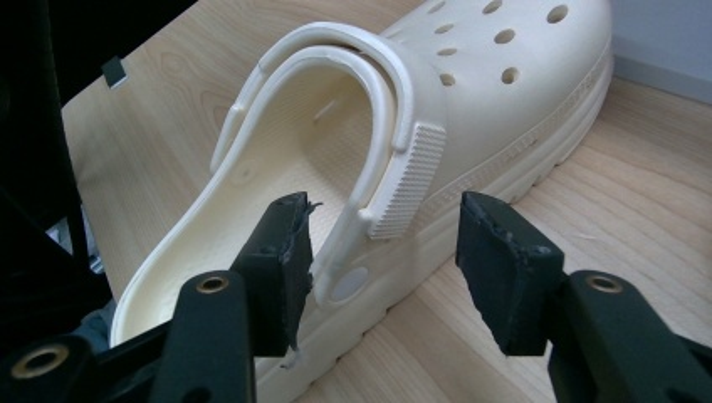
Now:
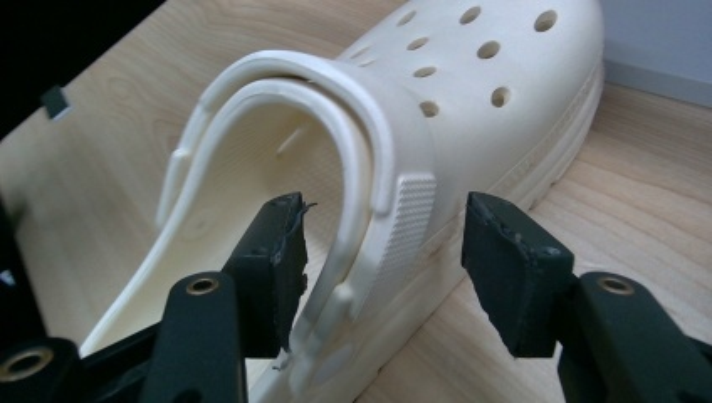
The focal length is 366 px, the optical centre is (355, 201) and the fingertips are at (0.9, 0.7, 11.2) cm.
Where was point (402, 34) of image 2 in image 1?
[431, 20]
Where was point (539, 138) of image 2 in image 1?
[544, 117]
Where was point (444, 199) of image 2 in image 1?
[452, 156]
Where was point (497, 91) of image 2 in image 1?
[508, 71]
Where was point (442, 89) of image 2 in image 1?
[460, 66]
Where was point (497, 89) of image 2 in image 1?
[508, 69]
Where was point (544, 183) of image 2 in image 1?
[549, 162]
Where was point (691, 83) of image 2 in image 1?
[694, 80]
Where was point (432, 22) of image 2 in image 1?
[458, 11]
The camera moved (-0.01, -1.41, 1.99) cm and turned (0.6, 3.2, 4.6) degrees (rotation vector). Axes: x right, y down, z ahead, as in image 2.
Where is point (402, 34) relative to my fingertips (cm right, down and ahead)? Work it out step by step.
Same point in image 1: (431, 20)
Lens distortion: small, but the shift is too small to rely on once the turn is undone
Depth by eye ≈ 13.5 cm
Right of the camera = (x − centre x) × depth / focal length = (402 − 355) × 13.5 / 366 = 1.7 cm
Down from the camera = (y − centre y) × depth / focal length = (34 − 201) × 13.5 / 366 = -6.2 cm
Offset = (right, down, depth) − fingertips = (1.7, -6.2, 13.5) − (0.9, 0.7, 11.2) = (0.8, -6.9, 2.3) cm
Between the fingers? no
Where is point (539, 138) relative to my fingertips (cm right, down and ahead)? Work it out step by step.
Same point in image 1: (544, 117)
Lens distortion: small
Corrected for the turn = (544, 117) rotated by (-0.6, -3.2, -4.6) degrees = (512, 110)
Parallax in y = 110 − 138 = -28 px
Pixels from centre = 110 − 201 = -91 px
Depth = (focal length × move down − pixels from centre × move ahead) / parallax = (366 × (-1.41) − (-91) × 1.99) / (-28) = (-516.06 − (-181.09)) / (-28) = -334.97 / (-28) = 12.0 cm
Right of the camera = (x − centre x) × depth / focal length = (539 − 355) × 12.0 / 366 = 6.0 cm
Down from the camera = (y − centre y) × depth / focal length = (138 − 201) × 12.0 / 366 = -2.1 cm
Offset = (right, down, depth) − fingertips = (6.0, -2.1, 12.0) − (0.9, 0.7, 11.2) = (5.1, -2.8, 0.8) cm
Between the fingers? no
